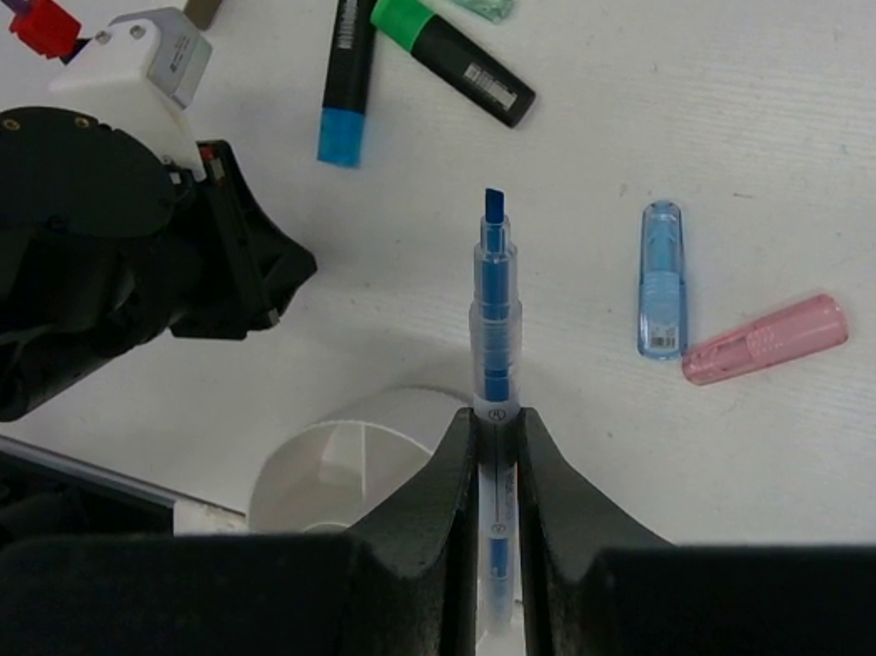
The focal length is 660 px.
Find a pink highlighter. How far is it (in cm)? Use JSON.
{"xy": [811, 326], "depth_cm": 33.7}
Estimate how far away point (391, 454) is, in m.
0.361
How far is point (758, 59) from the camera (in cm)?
33.4
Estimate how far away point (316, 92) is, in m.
0.410
